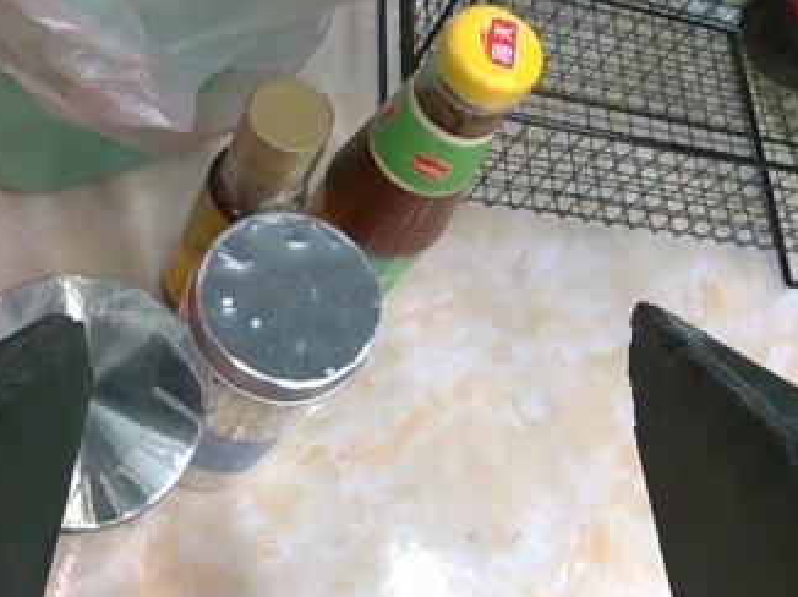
<question>If this picture were rotated 90 degrees counterclockwise, which of the small bottle @ (397, 179) or the silver-lidded jar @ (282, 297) would be further left?</question>
<answer>the small bottle</answer>
<question>If detections are sorted by top-left-origin y in ascending order, which comes first, the silver-lidded jar or the small bottle @ (397, 179)?</question>
<answer>the small bottle</answer>
